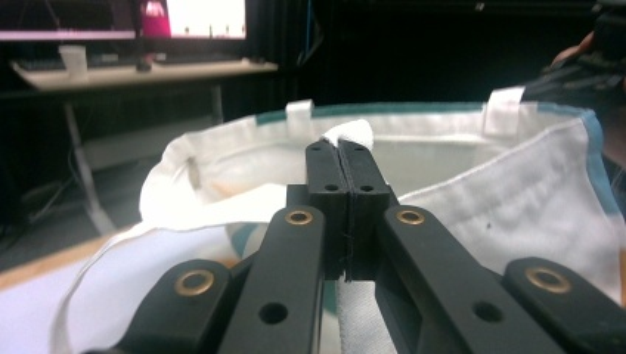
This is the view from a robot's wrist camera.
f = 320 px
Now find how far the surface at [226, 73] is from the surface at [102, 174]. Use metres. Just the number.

1.22

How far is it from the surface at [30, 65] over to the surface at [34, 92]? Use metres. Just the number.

0.40

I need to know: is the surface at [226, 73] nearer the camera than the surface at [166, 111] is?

Yep.

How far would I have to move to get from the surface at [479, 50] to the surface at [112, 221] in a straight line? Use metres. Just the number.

1.80

